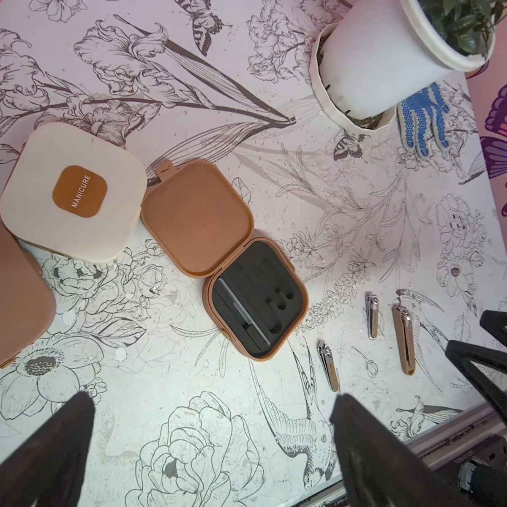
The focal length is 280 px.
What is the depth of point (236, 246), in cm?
32.7
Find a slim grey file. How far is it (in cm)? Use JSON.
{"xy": [248, 316], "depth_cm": 31.1}
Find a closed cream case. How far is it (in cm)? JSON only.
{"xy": [74, 193], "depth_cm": 25.8}
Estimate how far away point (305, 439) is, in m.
0.329
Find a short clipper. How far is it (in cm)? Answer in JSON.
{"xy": [371, 317], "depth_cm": 38.7}
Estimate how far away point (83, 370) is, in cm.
26.1
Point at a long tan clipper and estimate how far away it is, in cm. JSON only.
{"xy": [404, 340], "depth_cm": 39.6}
